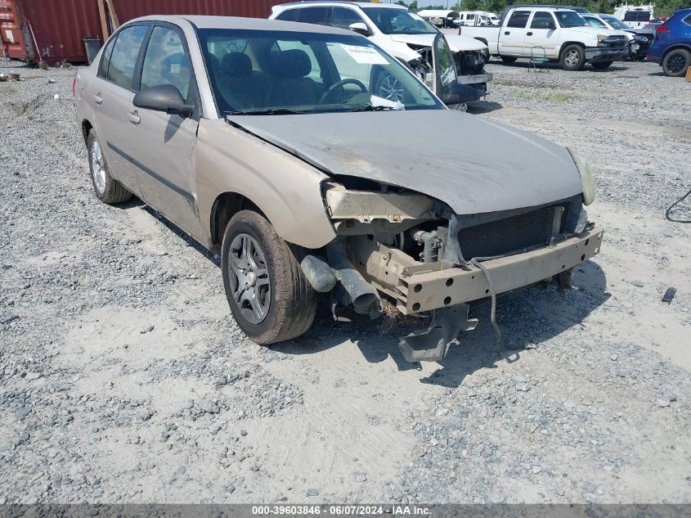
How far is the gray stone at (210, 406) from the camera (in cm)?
298.0
